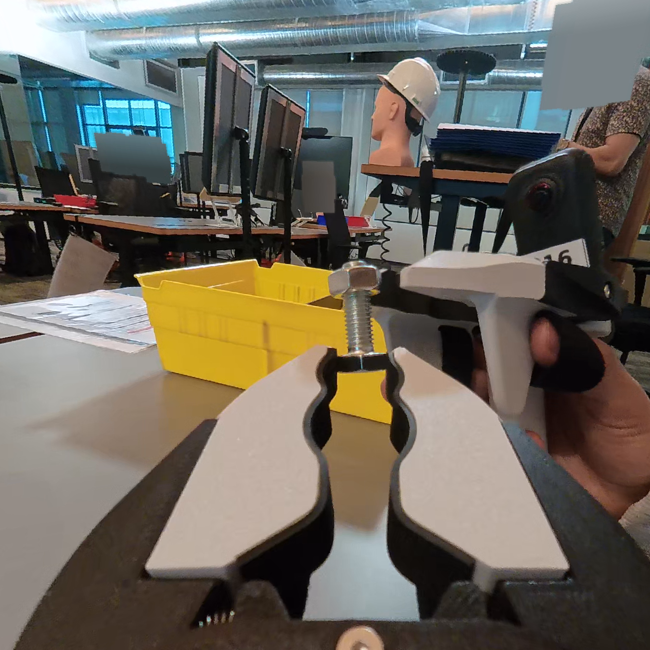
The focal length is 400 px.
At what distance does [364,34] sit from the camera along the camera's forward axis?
501.5cm

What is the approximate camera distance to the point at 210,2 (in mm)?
5186

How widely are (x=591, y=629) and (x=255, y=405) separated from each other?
7.8cm

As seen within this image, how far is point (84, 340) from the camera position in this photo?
1.786 ft

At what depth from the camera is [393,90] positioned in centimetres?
164.7

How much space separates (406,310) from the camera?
171 millimetres

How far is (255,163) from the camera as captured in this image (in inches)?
55.49

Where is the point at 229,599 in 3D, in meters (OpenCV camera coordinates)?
(-0.015, 0.044, 0.060)

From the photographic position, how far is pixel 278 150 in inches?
58.66

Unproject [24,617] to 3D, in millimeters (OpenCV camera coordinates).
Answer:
(-134, 134, 180)

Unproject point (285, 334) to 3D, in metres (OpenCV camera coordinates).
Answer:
(-0.032, 0.013, 0.371)

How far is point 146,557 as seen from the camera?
0.210 feet

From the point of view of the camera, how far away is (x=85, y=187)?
4.645 meters

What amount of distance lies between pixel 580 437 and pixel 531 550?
0.165 m

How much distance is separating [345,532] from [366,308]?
16.5 cm
